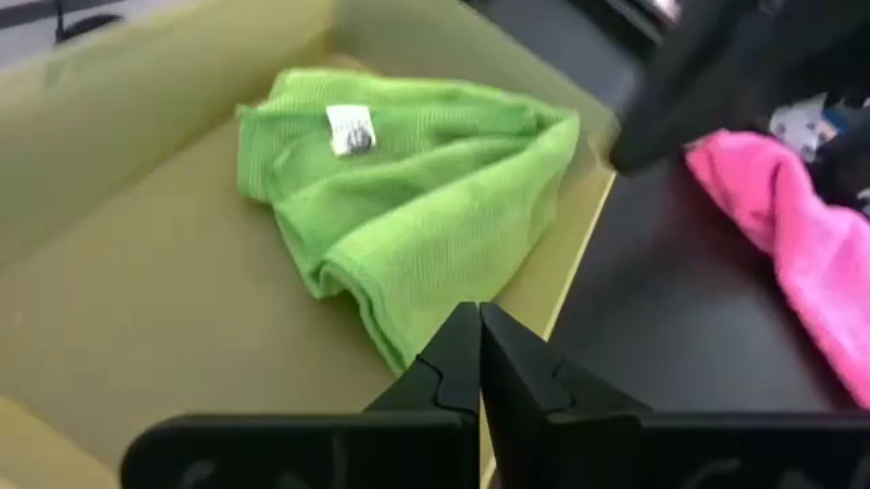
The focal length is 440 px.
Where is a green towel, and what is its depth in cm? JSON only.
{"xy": [409, 184], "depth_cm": 21.2}
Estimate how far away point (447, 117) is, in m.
0.224
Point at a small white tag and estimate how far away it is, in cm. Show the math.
Pixel: (351, 129)
Edges: (347, 104), (355, 152)
Span in pixels = √((355 - 347)² + (152 - 104)²) = 49 px
Actual span ≈ 2.5 cm
Distance = focal length × actual span / span in pixels = 440 × 2.5 / 49 = 22.4 cm
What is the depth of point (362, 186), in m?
0.211
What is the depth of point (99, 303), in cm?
18.0
